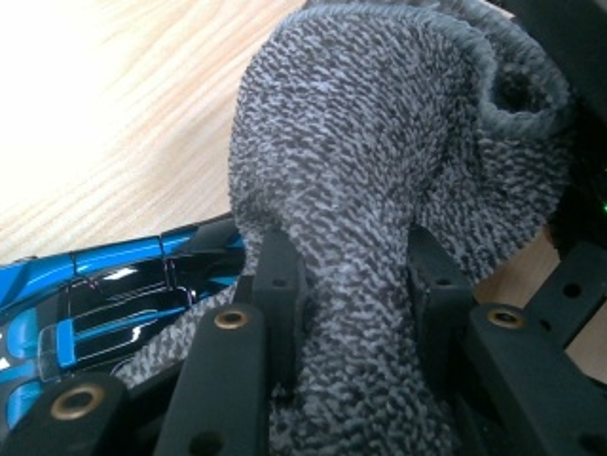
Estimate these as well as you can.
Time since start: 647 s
Is pixel (44, 333) less than 5cm away from where the picture was taken? Return a boolean.
false

Guess how far the grey speckled cloth at (386, 162) is from the lens. Tell me briefly.
8.9cm or so.

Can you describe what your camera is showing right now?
A speckled grey piece of fabric with a stitched edge lies between my dark gripper fingers. To the left is a shiny blue and black object, and underneath is a pale surface with a wood grain.

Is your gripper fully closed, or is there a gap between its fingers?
Partly open, with fabric between the fingers

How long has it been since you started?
It has been 647 seconds since I started.

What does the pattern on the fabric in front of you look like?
It has a mottled, speckled pattern of light and dark grey.

Are the camera and pixel (2, 40) less than 10cm apart? Return a boolean.
false

How far off is pixel (50, 19) from whoever took this picture? Tell me briefly.
Pixel (50, 19) sits about 21.1cm away.

